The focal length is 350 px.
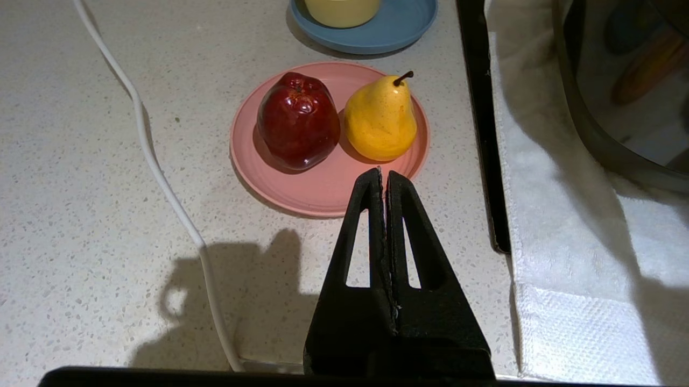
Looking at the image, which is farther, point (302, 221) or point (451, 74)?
point (451, 74)

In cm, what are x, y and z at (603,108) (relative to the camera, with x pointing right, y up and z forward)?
(19.9, 7.0, 26.7)

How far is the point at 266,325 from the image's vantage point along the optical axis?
24.3cm

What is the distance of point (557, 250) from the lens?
0.266 meters

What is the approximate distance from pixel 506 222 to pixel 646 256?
0.104 metres

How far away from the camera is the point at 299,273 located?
261 mm

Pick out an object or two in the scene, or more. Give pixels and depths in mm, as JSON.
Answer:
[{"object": "white towel", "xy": [565, 225], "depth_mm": 275}]

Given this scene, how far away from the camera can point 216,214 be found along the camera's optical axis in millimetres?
281

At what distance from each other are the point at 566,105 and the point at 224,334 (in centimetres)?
36.0

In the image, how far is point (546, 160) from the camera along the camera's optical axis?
30.3 cm

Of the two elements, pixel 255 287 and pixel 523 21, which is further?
pixel 523 21

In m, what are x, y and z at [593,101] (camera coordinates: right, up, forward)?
(0.196, 0.076, 0.273)

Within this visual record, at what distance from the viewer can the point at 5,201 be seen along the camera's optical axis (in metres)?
0.284

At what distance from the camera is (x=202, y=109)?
330 millimetres

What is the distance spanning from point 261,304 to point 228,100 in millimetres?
199

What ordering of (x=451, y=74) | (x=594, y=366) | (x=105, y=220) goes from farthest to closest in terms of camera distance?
(x=451, y=74) > (x=105, y=220) > (x=594, y=366)

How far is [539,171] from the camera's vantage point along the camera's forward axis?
29.8 cm

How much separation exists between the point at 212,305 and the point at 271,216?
0.078 meters
